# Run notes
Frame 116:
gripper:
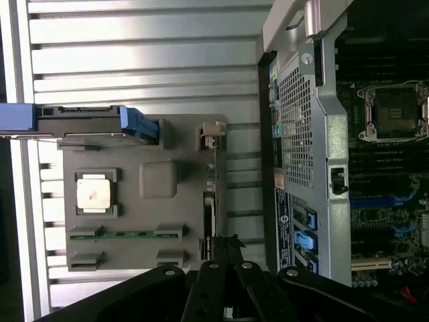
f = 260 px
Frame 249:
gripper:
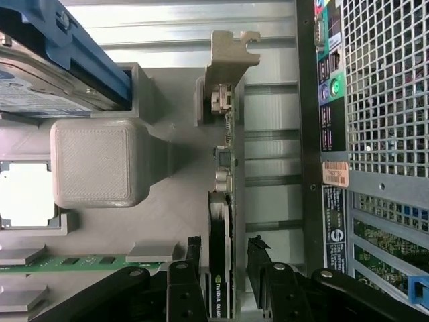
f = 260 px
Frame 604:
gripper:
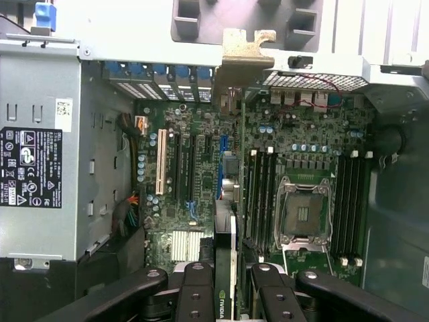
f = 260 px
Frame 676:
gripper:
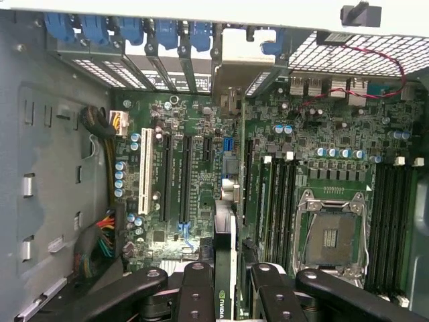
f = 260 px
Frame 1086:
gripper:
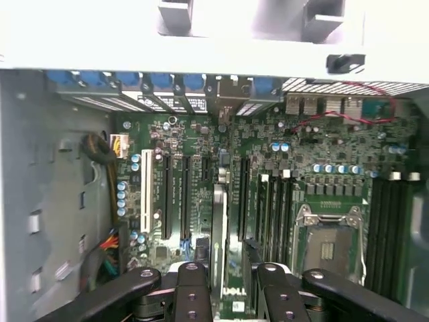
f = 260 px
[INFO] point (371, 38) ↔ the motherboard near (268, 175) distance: 0.195 m.
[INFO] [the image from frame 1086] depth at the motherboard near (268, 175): 0.271 m.
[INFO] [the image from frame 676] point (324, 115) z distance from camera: 0.274 m.
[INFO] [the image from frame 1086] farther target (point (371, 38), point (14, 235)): Point (371, 38).
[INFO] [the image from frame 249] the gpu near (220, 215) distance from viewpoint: 0.150 m.
